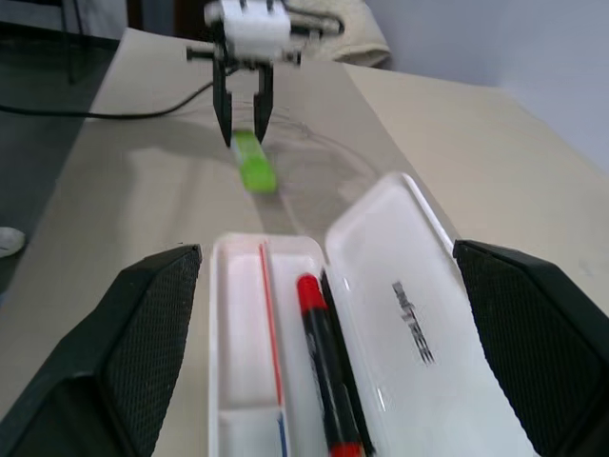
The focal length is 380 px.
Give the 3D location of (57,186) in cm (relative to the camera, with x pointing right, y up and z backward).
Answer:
(-21.2, 3.6, -32.7)

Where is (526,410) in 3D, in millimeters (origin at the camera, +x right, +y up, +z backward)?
(44, -36, -72)

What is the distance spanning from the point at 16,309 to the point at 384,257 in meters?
0.243

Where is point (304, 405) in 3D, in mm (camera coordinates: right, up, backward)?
(3, -108, -227)

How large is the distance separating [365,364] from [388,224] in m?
0.097

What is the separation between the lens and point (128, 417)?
6.1 centimetres

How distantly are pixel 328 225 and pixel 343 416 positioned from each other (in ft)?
0.624

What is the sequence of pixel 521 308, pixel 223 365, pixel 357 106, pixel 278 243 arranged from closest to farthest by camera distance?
pixel 521 308 < pixel 223 365 < pixel 278 243 < pixel 357 106

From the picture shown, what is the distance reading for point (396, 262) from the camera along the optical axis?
253 millimetres

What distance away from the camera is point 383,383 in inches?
9.17

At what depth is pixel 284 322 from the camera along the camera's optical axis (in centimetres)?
26.7

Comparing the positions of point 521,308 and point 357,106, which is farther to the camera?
point 357,106

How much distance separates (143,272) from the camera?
7.4 cm

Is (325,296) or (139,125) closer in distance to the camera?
(325,296)

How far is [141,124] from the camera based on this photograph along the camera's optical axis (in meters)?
0.425

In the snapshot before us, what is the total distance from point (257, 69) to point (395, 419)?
290 mm

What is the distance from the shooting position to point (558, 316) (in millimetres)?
64

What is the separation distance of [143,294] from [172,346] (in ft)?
0.057

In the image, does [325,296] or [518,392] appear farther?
[325,296]

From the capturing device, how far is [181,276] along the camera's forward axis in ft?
0.285

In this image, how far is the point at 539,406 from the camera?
68 mm

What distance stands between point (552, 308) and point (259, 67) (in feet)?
1.028

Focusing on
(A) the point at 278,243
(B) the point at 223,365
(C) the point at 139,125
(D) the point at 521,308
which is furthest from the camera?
(C) the point at 139,125
